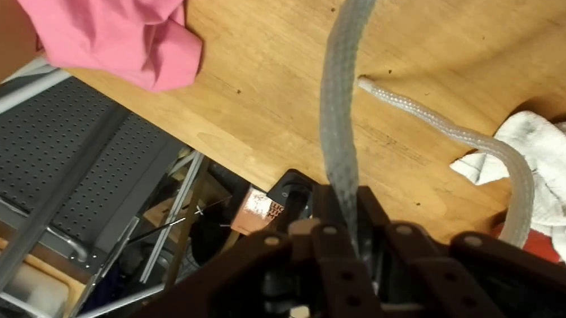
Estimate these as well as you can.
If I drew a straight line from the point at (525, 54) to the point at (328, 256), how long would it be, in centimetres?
39.2
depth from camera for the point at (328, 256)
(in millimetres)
109
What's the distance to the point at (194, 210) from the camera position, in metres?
1.860
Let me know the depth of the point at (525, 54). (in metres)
0.407
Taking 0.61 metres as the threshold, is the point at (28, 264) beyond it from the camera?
Yes
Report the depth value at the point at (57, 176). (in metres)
1.087
